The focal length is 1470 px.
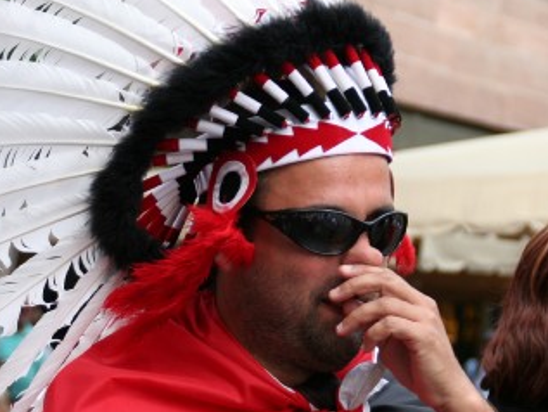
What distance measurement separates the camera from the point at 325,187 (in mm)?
2211

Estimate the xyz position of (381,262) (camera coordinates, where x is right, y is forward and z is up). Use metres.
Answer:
(0.16, 2.16, -0.08)

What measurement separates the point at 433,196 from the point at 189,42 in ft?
15.6

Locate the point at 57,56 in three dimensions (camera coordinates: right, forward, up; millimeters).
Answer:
(-353, 2391, 244)

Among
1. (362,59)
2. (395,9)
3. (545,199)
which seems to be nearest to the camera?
(362,59)

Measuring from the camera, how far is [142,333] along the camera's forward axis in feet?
7.50

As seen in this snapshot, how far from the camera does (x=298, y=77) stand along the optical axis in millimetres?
2264

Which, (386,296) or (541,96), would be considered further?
(541,96)

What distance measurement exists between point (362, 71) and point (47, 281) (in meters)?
0.62

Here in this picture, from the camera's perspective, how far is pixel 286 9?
2.34 metres

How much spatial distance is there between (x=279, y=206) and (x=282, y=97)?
170mm

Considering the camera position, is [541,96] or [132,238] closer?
[132,238]

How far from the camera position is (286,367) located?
221 cm

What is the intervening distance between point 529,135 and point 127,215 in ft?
19.4

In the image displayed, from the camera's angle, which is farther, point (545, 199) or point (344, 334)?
point (545, 199)

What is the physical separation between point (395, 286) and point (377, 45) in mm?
526

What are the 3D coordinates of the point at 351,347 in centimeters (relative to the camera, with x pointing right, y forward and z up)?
(11, 213, -20)

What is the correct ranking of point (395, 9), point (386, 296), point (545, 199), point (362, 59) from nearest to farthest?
1. point (386, 296)
2. point (362, 59)
3. point (545, 199)
4. point (395, 9)

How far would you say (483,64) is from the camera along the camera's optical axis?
15.5 meters

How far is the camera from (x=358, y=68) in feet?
7.59

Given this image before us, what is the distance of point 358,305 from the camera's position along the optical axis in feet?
6.81

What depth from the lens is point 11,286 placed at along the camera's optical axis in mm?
2426

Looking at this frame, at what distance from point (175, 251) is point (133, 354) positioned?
0.57 feet
